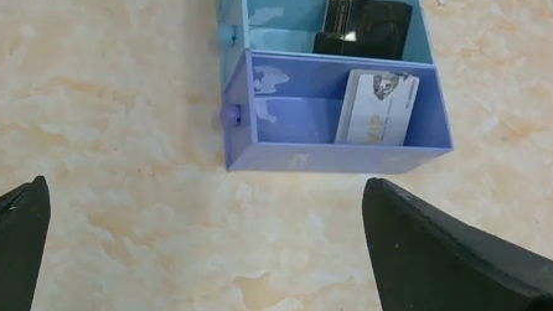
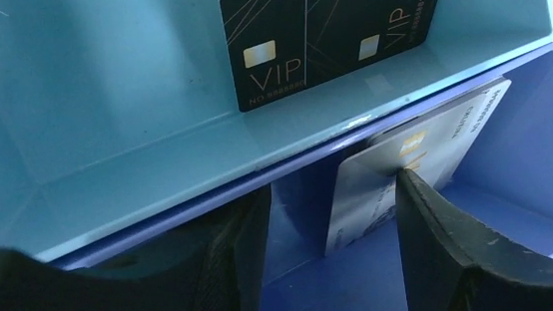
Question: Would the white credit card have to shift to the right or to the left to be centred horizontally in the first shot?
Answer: left

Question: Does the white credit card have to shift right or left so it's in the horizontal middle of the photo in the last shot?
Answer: left

